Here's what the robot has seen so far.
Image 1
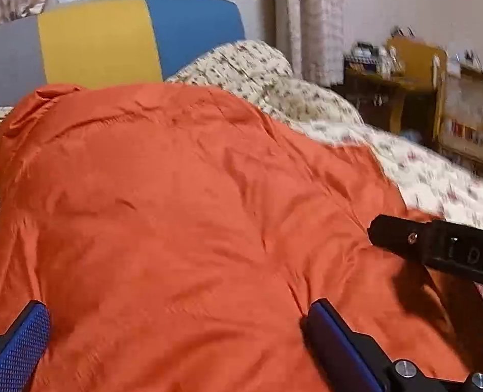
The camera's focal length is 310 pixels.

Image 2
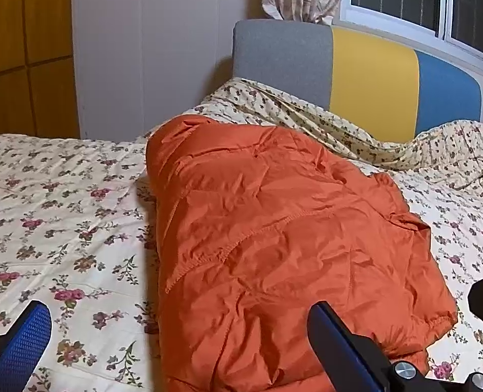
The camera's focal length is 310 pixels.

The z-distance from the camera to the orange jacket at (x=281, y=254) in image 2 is twenty-one centimetres.
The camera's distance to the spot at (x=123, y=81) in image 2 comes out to one hundred sixty-four centimetres.
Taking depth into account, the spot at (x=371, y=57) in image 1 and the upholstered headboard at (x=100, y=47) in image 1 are one hundred forty-six centimetres apart.
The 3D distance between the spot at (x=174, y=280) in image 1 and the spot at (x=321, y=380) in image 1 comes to six centimetres.
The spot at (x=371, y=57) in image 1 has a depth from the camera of one hundred fifty-nine centimetres.
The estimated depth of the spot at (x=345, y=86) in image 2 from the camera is one hundred thirteen centimetres.
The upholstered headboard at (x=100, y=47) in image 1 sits eighty-seven centimetres from the camera.
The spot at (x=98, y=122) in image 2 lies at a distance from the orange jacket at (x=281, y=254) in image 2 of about one hundred eighty-nine centimetres.
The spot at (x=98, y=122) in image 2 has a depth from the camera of one hundred seventy-nine centimetres.
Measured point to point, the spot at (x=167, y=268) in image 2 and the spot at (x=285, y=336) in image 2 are eleven centimetres apart.
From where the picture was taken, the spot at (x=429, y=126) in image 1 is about one hundred fifty-four centimetres away.
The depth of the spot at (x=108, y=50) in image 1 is eighty-nine centimetres.
